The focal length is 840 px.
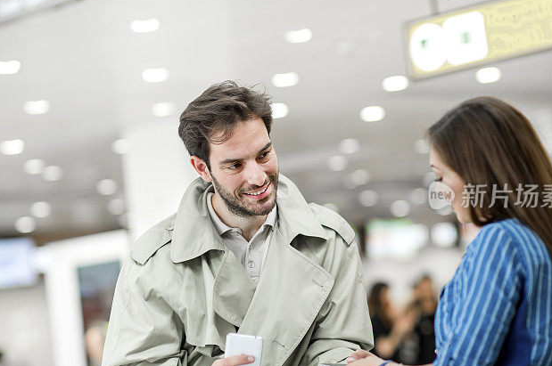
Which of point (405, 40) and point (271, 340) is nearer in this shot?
point (271, 340)

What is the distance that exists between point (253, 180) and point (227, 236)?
0.84 ft

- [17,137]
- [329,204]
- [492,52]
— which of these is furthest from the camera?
[329,204]

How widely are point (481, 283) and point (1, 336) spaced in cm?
1722

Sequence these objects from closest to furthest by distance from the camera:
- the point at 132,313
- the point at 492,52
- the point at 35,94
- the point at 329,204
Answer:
the point at 132,313 → the point at 492,52 → the point at 35,94 → the point at 329,204

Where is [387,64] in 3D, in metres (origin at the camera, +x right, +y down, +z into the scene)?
(0.99, -1.05, 7.49)

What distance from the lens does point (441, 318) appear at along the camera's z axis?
1.84 metres

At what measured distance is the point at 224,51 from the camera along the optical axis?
21.9 feet

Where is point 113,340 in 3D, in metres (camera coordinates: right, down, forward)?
(-0.43, 0.42, 2.24)

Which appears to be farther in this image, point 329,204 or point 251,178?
point 329,204

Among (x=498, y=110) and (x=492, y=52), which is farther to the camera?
(x=492, y=52)

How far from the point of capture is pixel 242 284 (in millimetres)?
2238

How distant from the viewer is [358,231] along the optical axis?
20.3 metres

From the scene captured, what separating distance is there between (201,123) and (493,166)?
0.83 meters

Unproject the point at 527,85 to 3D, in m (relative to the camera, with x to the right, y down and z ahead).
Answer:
(2.65, -1.03, 8.92)

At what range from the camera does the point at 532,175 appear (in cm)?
184

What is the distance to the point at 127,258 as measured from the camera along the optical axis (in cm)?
236

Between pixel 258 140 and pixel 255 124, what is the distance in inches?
2.0

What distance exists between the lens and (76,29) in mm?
5704

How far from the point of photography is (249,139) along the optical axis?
7.42 feet

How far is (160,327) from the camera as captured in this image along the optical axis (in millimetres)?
2166

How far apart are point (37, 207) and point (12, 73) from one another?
8.27m

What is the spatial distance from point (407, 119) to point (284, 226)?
26.7 feet
